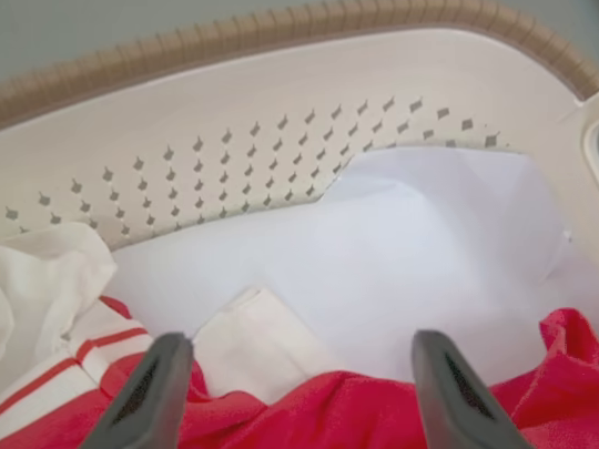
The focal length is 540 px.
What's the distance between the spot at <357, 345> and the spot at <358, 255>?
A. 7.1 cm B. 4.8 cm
B.
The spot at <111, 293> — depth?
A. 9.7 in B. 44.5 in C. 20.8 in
A.
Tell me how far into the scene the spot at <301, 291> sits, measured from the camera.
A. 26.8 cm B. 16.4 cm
A.
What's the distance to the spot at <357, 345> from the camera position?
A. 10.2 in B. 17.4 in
A.
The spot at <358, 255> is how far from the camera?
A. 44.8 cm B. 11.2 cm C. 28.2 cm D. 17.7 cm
C.
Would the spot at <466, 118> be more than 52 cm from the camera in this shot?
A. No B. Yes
A.
